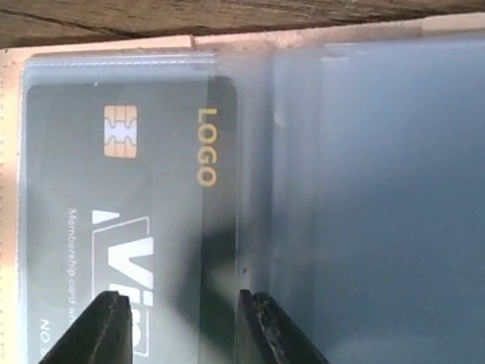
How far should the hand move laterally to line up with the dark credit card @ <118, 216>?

Probably 14 millimetres to the left.

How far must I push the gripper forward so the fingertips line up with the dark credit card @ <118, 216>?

22 millimetres or so.

